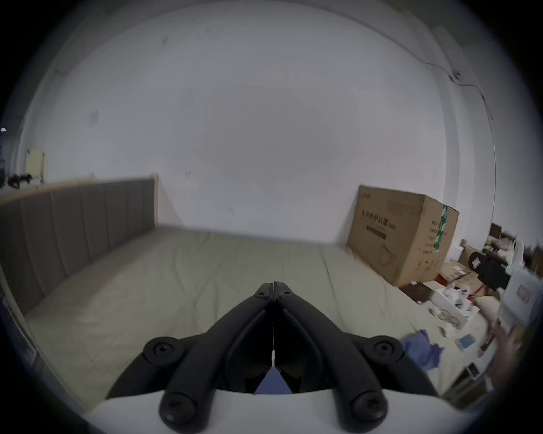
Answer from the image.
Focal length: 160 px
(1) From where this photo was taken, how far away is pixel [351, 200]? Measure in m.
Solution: The camera is 1.146 m from pixel [351, 200].
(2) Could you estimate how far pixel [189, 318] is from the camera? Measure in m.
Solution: About 0.359 m from the camera.
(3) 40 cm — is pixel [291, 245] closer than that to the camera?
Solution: Nope
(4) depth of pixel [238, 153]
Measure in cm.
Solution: 100.4 cm or so.
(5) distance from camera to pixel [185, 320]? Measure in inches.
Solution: It's about 13.8 in away.
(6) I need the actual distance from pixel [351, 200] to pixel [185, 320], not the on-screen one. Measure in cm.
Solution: My estimate is 124.3 cm.
